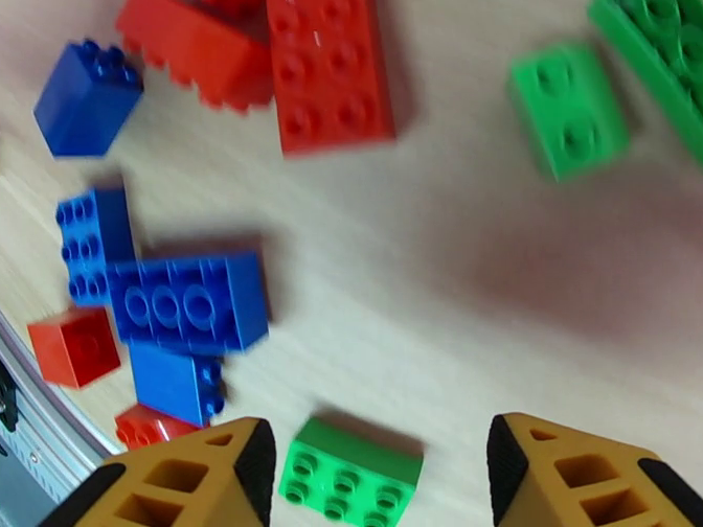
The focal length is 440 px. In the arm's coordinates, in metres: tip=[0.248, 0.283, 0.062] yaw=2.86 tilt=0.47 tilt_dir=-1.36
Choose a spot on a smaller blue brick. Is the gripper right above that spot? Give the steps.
Smaller blue brick: pixel (176, 384)
Going straight down, the gripper lands at: (419, 355)
Offset right in the image: about -0.093 m
Offset up in the image: about -0.020 m
Image right, in the arm's axes = (cos(yaw), sin(yaw)) = (cos(2.86), sin(2.86)) = (-0.961, 0.278)
Image up, in the arm's axes = (-sin(yaw), cos(yaw)) = (-0.278, -0.961)
Move = offset right * image right + offset up * image up = -0.093 * (-0.961, 0.278) + (-0.020) * (-0.278, -0.961) = (0.095, -0.007) m
Target = tip + move = (0.248, 0.283) + (0.095, -0.007) = (0.343, 0.276) m
Distance to move = sqrt(0.095^2 + (-0.007)^2) = 0.095 m
Lined up (within 0.02 m)? 0.095 >= 0.02, so no
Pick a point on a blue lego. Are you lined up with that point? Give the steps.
Blue lego: pixel (92, 93)
Going straight down, the gripper lands at: (419, 355)
Offset right in the image: about -0.118 m
Offset up in the image: about 0.095 m
Image right, in the arm's axes = (cos(yaw), sin(yaw)) = (cos(2.86), sin(2.86)) = (-0.961, 0.278)
Image up, in the arm's axes = (-sin(yaw), cos(yaw)) = (-0.278, -0.961)
Move = offset right * image right + offset up * image up = -0.118 * (-0.961, 0.278) + 0.095 * (-0.278, -0.961) = (0.087, -0.124) m
Target = tip + move = (0.248, 0.283) + (0.087, -0.124) = (0.335, 0.159) m
Distance to move = sqrt(0.087^2 + (-0.124)^2) = 0.151 m
Lined up (within 0.02 m)? 0.151 >= 0.02, so no
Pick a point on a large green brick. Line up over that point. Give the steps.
Large green brick: pixel (350, 479)
Going straight down, the gripper lands at: (419, 355)
Offset right in the image: about -0.020 m
Offset up in the image: about -0.044 m
Image right, in the arm's axes = (cos(yaw), sin(yaw)) = (cos(2.86), sin(2.86)) = (-0.961, 0.278)
Image up, in the arm's axes = (-sin(yaw), cos(yaw)) = (-0.278, -0.961)
Move = offset right * image right + offset up * image up = -0.020 * (-0.961, 0.278) + (-0.044) * (-0.278, -0.961) = (0.031, 0.037) m
Target = tip + move = (0.248, 0.283) + (0.031, 0.037) = (0.279, 0.320) m
Distance to move = sqrt(0.031^2 + 0.037^2) = 0.048 m
Lined up to begin with (within 0.02 m)? 0.048 >= 0.02, so no
